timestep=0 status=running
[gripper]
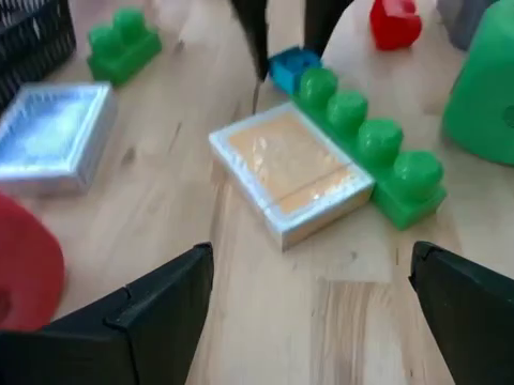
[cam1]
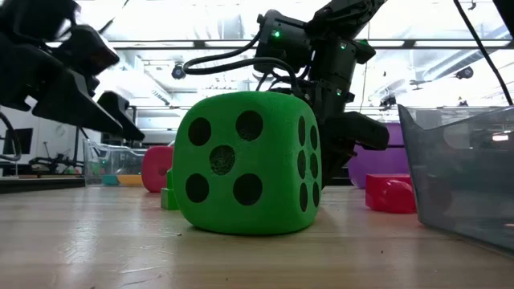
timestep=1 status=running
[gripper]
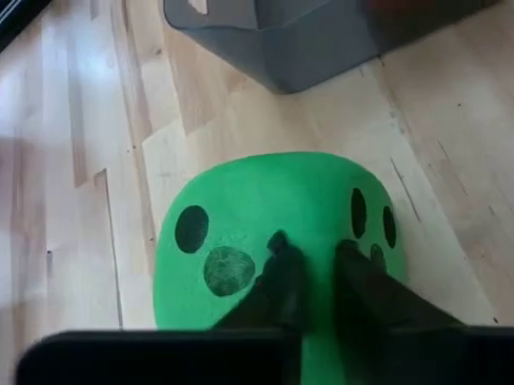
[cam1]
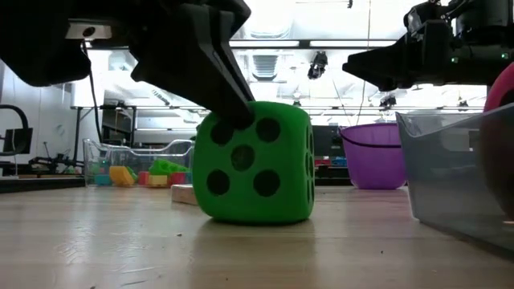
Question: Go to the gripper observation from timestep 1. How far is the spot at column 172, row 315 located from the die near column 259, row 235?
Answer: 0.042 m

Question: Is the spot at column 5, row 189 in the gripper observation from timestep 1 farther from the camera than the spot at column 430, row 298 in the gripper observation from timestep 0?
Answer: yes

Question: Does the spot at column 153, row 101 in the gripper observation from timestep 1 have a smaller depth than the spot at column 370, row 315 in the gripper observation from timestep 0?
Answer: no

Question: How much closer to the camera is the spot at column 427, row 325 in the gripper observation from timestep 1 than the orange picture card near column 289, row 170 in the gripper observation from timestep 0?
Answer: 0.152 m

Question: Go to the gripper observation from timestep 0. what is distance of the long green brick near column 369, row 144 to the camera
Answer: 0.198 m

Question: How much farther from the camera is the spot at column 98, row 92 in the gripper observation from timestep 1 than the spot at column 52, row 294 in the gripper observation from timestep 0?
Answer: 0.142 m

